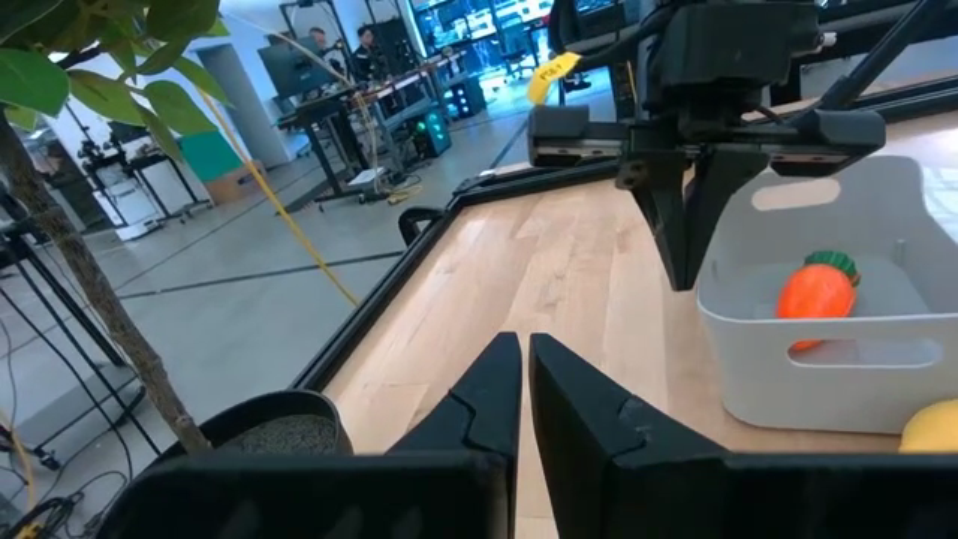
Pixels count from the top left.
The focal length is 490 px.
Hey, is the yellow lemon within 100 mm of your fingertips right now? Write 1 for yes and 0 for no.

0

Distance of the carrot from the gripper fingertips (millimetres)? Tell me briefly.

Looks like 279 mm.

